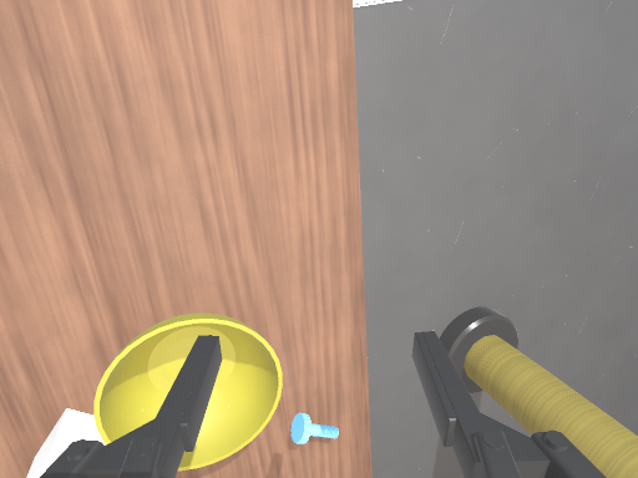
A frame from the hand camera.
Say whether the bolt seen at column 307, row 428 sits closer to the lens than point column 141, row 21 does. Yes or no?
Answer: no
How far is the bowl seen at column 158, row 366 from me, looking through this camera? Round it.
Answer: about 28 centimeters
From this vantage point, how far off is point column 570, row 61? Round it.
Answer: about 33 centimeters
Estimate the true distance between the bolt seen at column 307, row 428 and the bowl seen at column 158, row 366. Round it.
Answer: about 13 centimeters
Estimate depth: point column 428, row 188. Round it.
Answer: about 32 centimeters
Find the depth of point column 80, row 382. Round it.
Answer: about 26 centimeters
